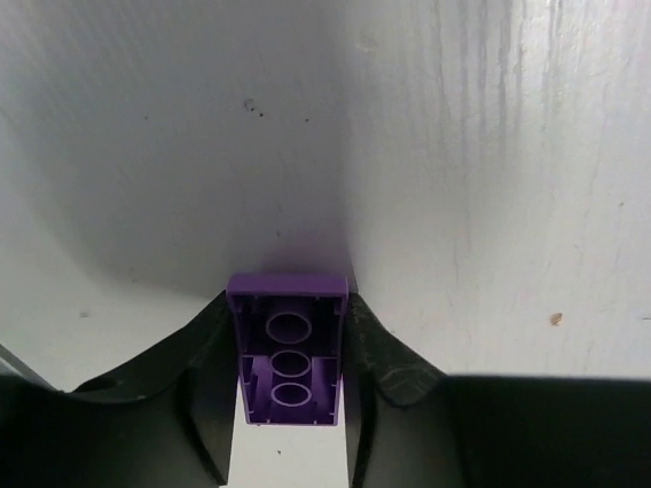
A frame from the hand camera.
Q: Find a loose purple brick and give the pixel.
A: column 288, row 351
